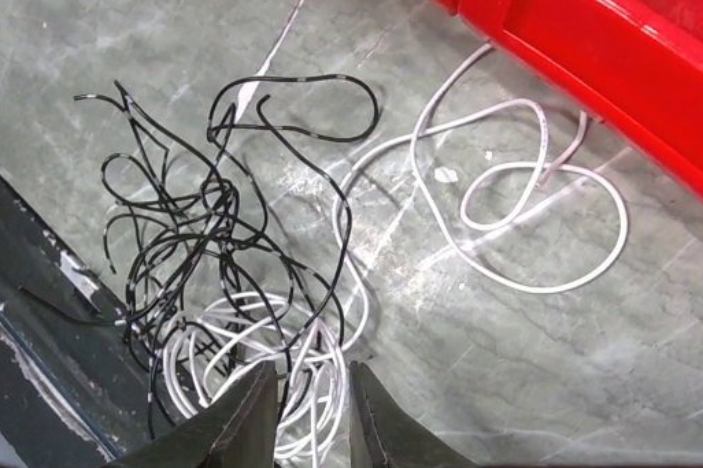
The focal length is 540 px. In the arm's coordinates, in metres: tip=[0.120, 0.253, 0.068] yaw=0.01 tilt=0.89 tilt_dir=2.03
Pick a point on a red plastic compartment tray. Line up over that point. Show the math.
Red plastic compartment tray: pixel (657, 55)
Where the gripper would land: (389, 343)
Offset right in the image ≈ 0.080 m
Offset up in the image ≈ 0.077 m
Image right, in the arm's axes = (cos(yaw), sin(yaw)) = (cos(0.01), sin(0.01)) = (1.000, 0.010)
Image up, in the arm's axes = (-sin(yaw), cos(yaw)) = (-0.010, 1.000)
Move = offset right · image right + offset up · image up = 0.080 · (1.000, 0.010) + 0.077 · (-0.010, 1.000) = (0.079, 0.078) m
Target = tip + move = (0.120, 0.253) + (0.079, 0.078) = (0.199, 0.331) m
Length of the move = √(0.079² + 0.078²) = 0.111 m
Already lined up (within 0.02 m)? 0.111 ≥ 0.02, so no
